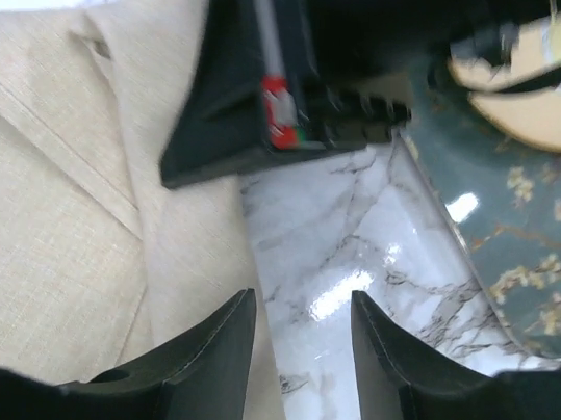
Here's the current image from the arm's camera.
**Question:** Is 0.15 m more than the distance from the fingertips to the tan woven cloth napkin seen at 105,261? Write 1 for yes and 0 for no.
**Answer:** 1

